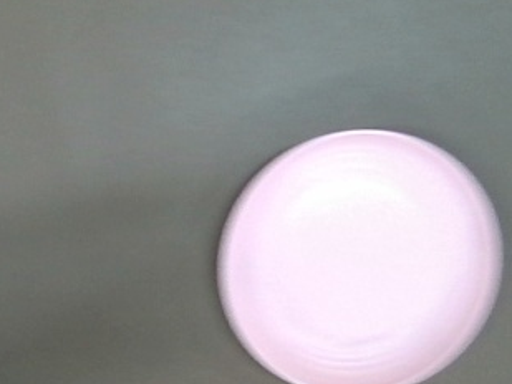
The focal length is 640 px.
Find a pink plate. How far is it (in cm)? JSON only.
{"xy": [358, 267], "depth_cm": 47.9}
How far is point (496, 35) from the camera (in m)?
0.45
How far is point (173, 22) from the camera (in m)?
0.46
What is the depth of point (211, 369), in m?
0.51
